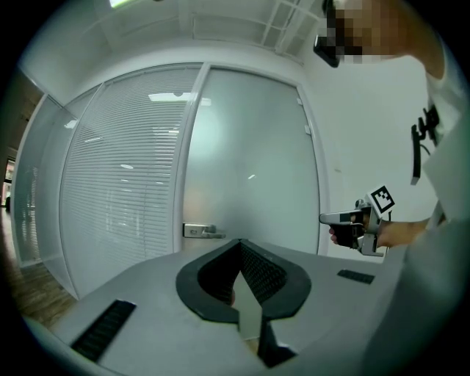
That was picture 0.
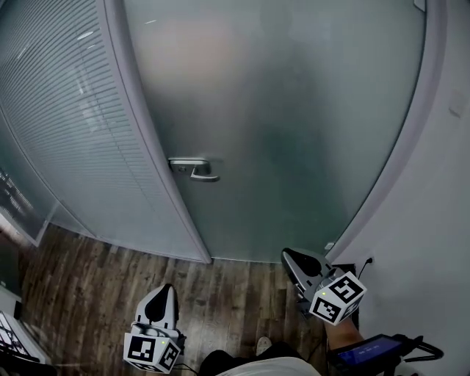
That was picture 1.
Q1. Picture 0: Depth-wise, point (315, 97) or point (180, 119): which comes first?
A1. point (180, 119)

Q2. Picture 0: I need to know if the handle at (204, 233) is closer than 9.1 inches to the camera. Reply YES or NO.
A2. NO.

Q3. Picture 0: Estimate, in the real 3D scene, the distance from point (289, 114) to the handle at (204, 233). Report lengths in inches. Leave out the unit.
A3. 39.9

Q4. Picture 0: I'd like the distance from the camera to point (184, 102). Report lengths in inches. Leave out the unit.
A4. 22.0

